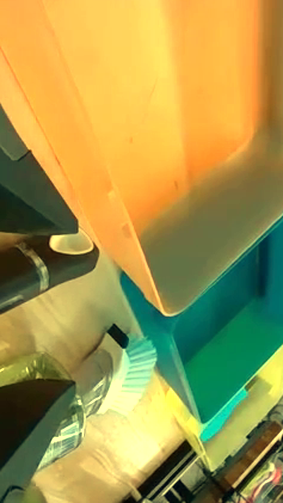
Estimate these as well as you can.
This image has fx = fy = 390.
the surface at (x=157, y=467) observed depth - 63.9 centimetres
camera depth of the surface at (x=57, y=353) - 30.7 centimetres
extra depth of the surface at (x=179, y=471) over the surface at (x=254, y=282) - 17.2 centimetres
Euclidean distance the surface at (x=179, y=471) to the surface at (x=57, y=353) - 50.4 centimetres
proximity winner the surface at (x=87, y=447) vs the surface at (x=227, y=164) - the surface at (x=227, y=164)
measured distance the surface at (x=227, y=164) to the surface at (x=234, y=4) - 11.0 centimetres
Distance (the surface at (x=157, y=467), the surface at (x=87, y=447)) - 27.3 centimetres
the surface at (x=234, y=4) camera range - 25.3 centimetres
